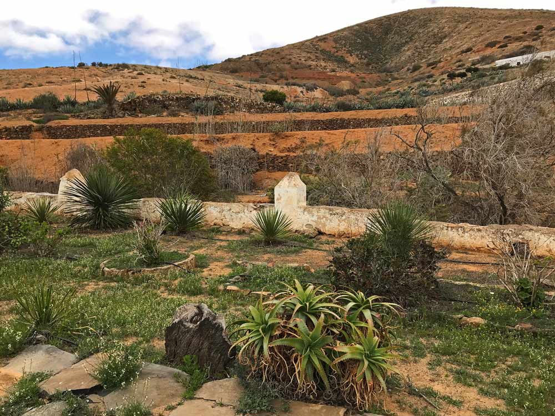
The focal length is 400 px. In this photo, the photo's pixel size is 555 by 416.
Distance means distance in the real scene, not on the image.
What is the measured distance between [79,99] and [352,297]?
35304mm

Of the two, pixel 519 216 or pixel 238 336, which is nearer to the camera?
pixel 238 336

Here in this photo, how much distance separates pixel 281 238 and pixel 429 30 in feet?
226

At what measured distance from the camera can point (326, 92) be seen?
43.2 metres

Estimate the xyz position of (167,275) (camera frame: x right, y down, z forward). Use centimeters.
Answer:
(-172, 107, 631)

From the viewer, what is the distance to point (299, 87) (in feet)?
143

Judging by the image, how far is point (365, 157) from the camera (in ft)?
39.4

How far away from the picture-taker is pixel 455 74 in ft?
126

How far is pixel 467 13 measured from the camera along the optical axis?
216ft

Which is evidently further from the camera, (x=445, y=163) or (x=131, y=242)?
(x=445, y=163)

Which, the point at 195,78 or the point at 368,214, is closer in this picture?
the point at 368,214

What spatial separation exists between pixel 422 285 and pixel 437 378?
6.02 ft

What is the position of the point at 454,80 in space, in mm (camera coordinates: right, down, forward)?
(16346, -11778, 37156)

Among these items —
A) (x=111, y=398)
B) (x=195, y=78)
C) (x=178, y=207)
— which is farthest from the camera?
(x=195, y=78)

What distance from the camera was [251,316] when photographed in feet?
11.3

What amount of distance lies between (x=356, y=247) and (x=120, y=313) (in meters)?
3.05

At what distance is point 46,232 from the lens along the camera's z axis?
25.0ft

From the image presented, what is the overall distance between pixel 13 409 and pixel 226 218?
743 cm

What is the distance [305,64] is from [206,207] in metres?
57.3

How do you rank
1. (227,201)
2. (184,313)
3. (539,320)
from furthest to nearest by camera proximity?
(227,201) → (539,320) → (184,313)

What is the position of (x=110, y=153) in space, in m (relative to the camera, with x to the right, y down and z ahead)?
(-4.82, -1.57, 11.56)

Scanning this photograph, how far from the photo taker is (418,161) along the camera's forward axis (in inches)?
396

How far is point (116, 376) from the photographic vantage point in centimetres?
308
